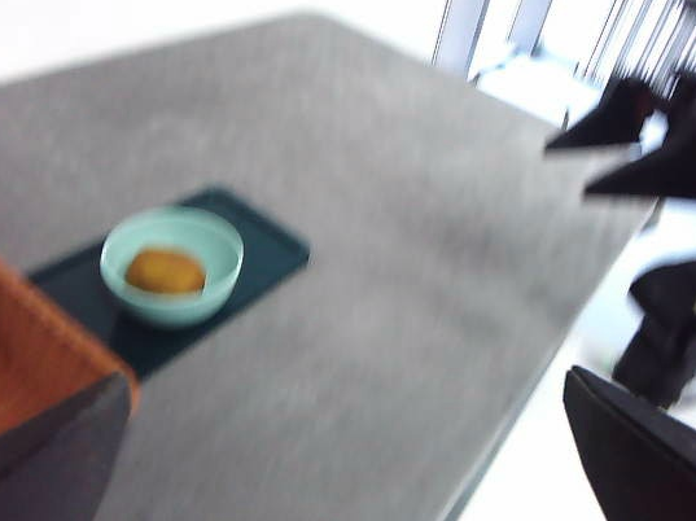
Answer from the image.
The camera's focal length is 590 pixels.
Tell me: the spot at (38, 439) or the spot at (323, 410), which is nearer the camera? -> spot at (38, 439)
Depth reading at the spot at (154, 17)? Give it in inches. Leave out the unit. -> 37.6
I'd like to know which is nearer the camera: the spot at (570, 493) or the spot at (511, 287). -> spot at (570, 493)
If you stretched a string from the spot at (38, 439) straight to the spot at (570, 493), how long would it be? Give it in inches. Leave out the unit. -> 19.0
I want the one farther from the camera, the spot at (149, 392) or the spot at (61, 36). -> spot at (61, 36)
